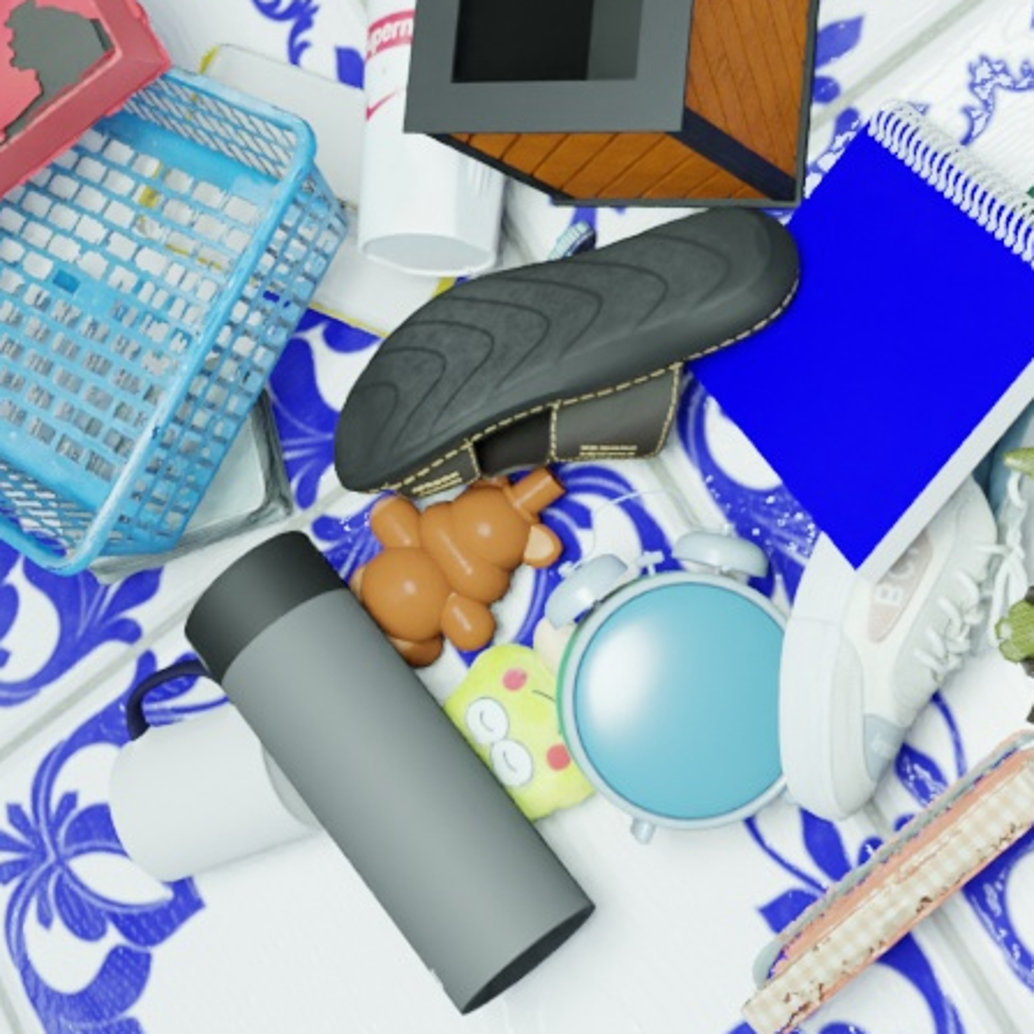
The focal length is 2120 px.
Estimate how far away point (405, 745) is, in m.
1.010
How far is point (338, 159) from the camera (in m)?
1.168
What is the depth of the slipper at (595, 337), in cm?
107.7
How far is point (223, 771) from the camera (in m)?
1.086
